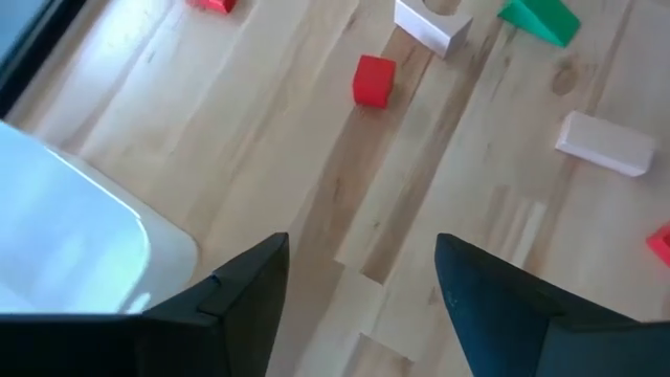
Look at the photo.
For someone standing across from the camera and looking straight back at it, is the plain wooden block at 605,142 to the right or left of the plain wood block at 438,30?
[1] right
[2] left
2
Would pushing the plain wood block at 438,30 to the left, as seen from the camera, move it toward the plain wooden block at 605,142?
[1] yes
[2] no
2
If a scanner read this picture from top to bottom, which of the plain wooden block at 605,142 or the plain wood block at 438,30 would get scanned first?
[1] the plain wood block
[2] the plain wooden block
1
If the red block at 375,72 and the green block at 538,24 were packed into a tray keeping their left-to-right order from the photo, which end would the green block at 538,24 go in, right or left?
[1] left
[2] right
2
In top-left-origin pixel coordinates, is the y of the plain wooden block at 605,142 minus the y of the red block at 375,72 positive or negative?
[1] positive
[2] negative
1
